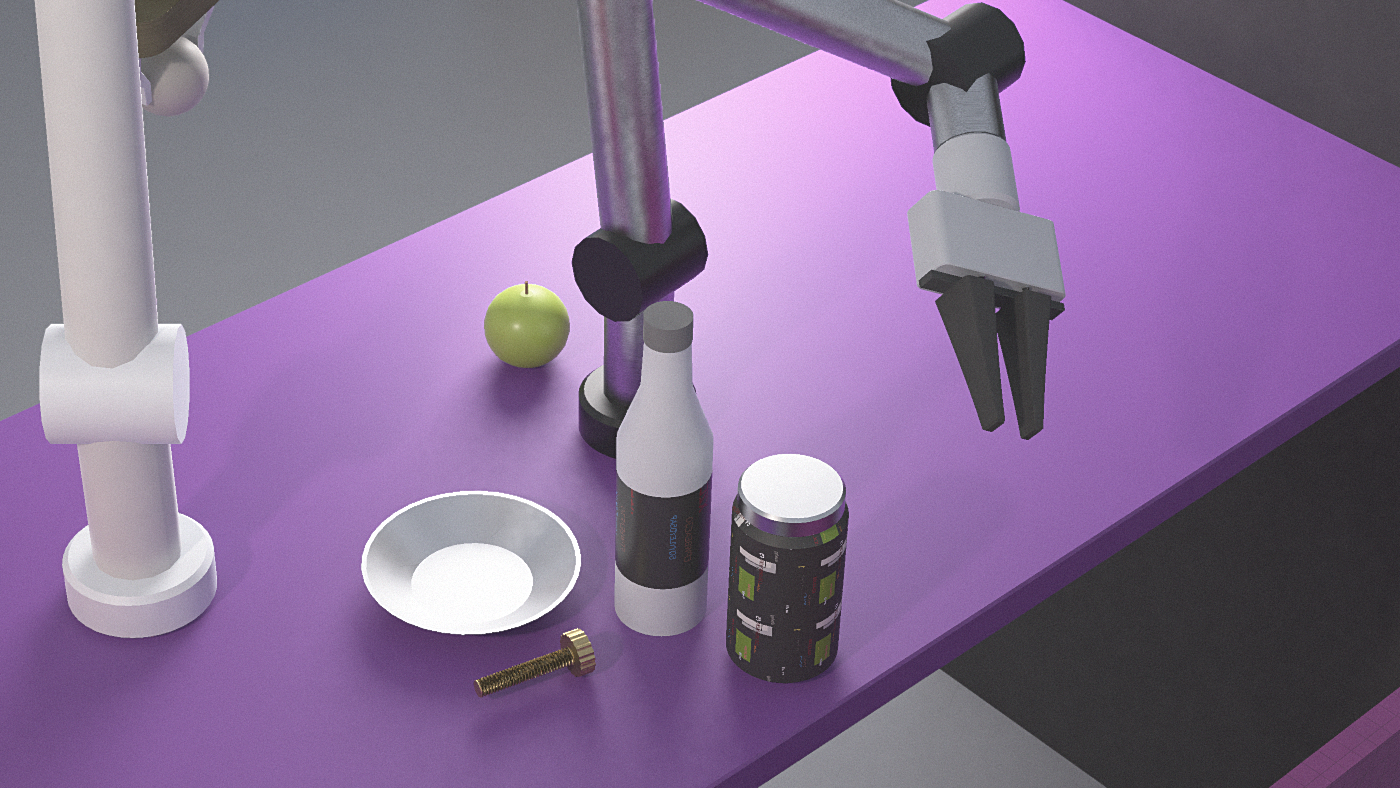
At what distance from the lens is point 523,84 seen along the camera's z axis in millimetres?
3918

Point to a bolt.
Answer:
[568,657]

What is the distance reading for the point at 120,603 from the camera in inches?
65.86

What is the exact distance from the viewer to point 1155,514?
1847 millimetres

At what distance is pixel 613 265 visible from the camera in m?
1.761

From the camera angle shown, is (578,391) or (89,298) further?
(578,391)

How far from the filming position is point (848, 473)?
1.849 meters

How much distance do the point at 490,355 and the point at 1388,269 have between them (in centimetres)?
70.1

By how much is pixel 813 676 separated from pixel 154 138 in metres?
2.321

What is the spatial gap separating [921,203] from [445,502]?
0.376 m

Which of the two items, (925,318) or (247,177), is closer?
(925,318)

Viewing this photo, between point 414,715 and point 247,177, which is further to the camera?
point 247,177

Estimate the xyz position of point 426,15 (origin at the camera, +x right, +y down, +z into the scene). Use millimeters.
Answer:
(-417, -577, 4073)

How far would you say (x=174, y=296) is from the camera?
346.6cm

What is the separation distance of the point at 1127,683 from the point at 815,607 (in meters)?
1.146

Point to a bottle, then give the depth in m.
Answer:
(663, 485), 1.635 m

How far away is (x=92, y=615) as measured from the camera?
5.530 ft

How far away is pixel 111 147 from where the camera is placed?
153.6cm

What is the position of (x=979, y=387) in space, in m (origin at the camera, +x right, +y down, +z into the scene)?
(0.172, -0.004, 1.641)
